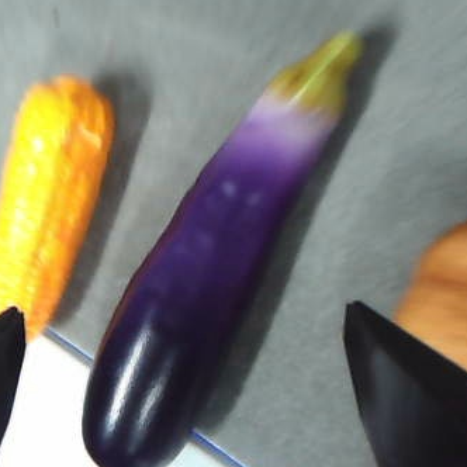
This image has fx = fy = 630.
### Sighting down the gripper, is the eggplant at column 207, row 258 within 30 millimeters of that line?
no

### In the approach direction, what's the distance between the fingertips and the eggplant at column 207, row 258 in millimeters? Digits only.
116

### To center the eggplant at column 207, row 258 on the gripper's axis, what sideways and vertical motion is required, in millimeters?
right 8 / down 50

